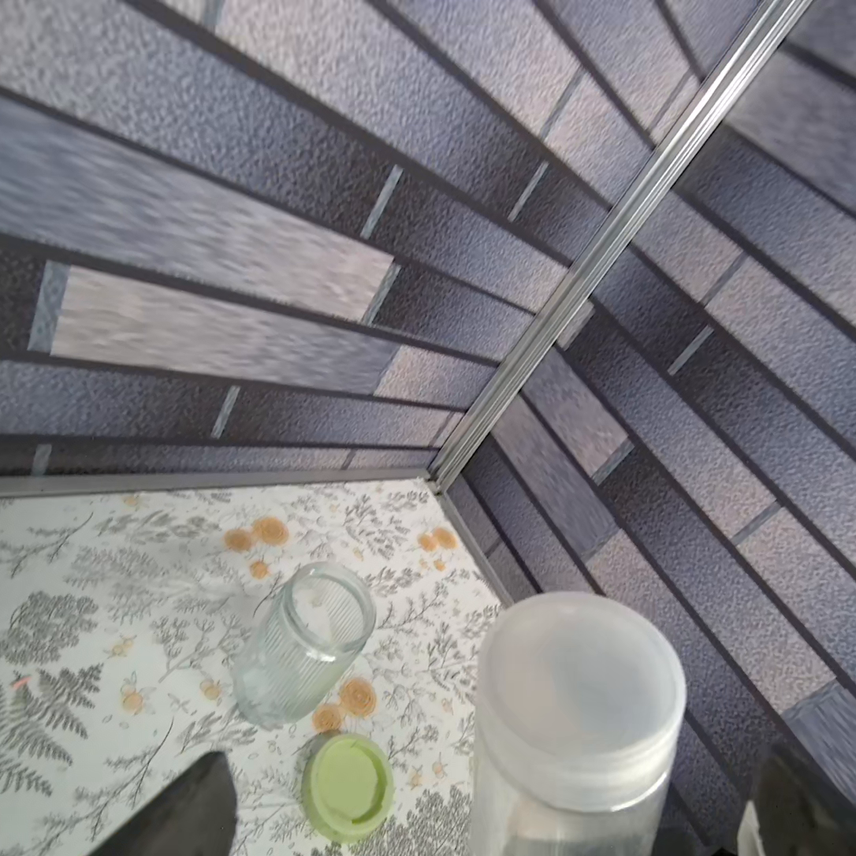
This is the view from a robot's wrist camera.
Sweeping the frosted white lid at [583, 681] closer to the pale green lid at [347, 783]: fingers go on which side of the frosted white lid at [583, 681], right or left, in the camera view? Right.
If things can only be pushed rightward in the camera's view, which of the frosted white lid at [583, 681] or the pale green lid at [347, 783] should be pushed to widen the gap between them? The frosted white lid.
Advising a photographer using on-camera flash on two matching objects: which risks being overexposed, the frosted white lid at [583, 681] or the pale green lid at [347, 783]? The frosted white lid.
